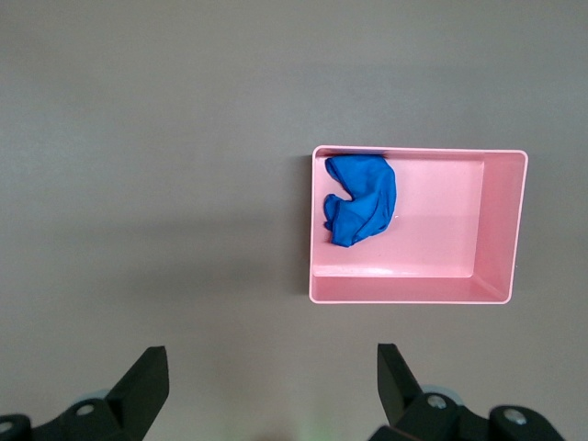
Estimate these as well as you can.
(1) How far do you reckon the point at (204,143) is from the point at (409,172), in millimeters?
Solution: 359 millimetres
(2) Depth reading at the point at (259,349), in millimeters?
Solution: 677 millimetres
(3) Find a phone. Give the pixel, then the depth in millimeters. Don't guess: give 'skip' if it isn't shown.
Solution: skip
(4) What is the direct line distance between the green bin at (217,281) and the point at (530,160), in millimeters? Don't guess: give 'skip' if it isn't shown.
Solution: skip
